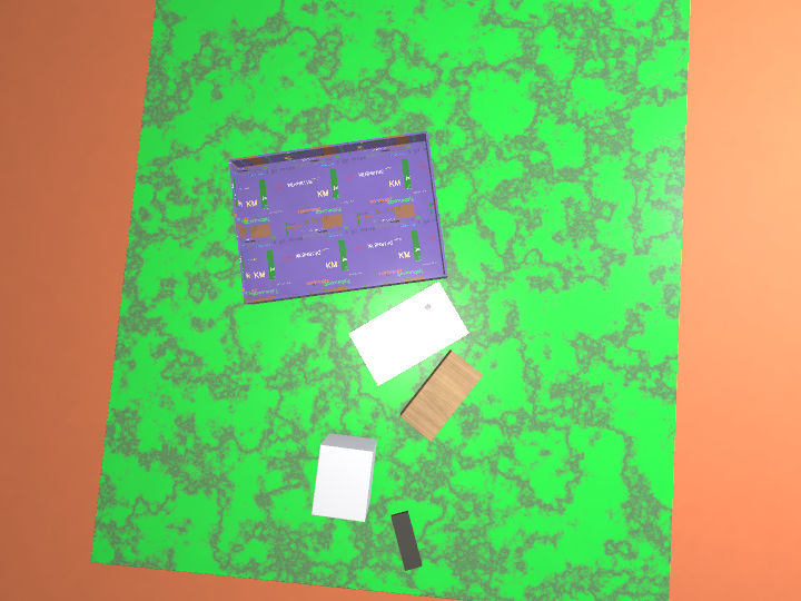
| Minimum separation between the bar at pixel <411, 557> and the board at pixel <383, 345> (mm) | 220 |
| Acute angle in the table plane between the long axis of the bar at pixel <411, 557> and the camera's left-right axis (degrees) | 75 |
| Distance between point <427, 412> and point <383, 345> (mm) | 136 |
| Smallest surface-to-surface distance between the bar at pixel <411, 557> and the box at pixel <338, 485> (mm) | 42 |
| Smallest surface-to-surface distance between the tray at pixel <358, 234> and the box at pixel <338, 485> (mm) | 244 |
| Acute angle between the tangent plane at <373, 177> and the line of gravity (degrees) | 90 |
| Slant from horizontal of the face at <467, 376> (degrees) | 0 |
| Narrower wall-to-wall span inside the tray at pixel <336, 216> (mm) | 249 |
